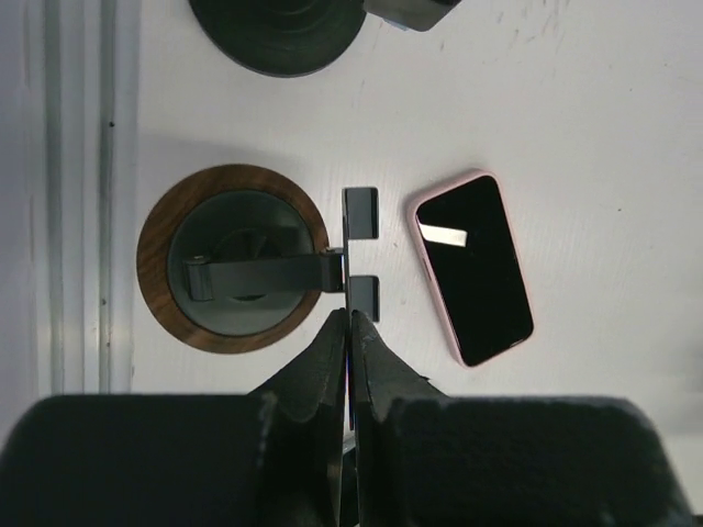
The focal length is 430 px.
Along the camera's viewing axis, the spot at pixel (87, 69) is 10.2 inches out.
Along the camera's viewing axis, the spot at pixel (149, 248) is 7.3 inches out.
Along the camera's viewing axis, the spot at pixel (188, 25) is 10.1 inches out.
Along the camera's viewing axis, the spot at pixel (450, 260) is 12.9 inches out.
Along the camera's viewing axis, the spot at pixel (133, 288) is 11.3 inches out.
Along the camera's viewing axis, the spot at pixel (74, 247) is 10.9 inches out.
